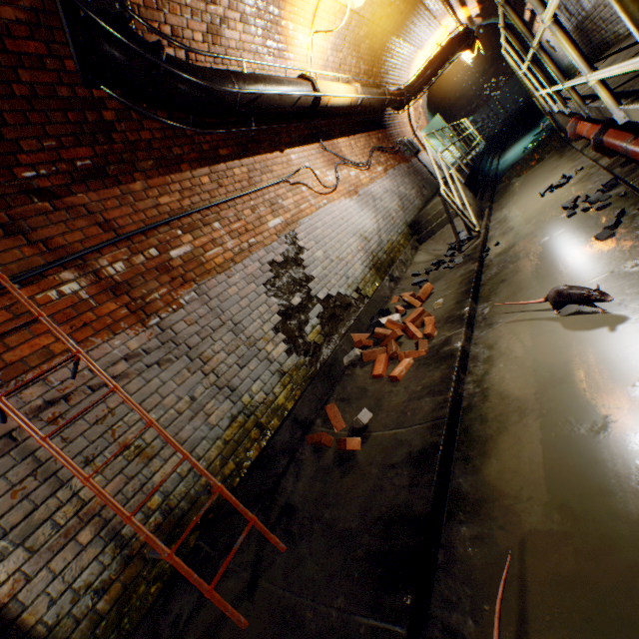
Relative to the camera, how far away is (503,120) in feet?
57.1

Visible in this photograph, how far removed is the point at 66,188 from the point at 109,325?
1.27 m

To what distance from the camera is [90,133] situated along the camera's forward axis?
293 cm

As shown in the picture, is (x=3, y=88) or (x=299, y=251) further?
(x=299, y=251)

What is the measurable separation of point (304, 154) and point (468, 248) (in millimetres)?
3387

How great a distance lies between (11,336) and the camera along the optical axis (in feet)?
7.20

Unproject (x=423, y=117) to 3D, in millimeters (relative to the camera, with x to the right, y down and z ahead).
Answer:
(4692, -9092, 14367)

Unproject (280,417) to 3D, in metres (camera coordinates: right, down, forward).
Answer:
(-0.39, 0.98, 3.19)

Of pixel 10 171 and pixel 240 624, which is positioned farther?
pixel 10 171

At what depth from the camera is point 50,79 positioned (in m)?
2.64

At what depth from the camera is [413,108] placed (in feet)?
43.7

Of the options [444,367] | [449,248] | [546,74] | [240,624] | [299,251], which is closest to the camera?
[240,624]

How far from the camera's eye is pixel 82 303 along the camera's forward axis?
256 cm

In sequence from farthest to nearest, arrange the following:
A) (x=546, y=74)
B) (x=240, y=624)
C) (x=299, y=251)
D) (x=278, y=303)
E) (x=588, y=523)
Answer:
(x=546, y=74), (x=299, y=251), (x=278, y=303), (x=240, y=624), (x=588, y=523)

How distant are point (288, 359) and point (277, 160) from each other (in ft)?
11.3

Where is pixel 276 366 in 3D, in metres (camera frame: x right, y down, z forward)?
(-0.47, 0.51, 3.45)

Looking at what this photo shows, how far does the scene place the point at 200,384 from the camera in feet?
9.37

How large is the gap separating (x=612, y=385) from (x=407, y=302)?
9.93 ft

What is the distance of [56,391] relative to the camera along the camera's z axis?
222cm

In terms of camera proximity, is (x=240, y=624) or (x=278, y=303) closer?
(x=240, y=624)

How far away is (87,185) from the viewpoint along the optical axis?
288 cm

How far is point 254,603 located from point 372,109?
907 centimetres

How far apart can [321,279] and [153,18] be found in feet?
10.9
